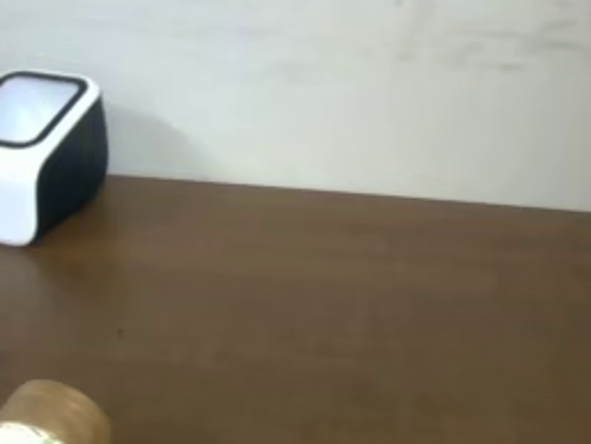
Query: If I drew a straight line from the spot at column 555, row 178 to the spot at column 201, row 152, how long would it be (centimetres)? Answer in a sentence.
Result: The actual distance between the spot at column 555, row 178 and the spot at column 201, row 152 is close to 29.5cm.
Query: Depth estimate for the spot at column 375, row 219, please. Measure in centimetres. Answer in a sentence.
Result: Looking through the camera, the spot at column 375, row 219 is about 58.7cm away.
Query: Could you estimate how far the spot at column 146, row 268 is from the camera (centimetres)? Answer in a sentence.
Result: The range from the camera to the spot at column 146, row 268 is 51.2cm.
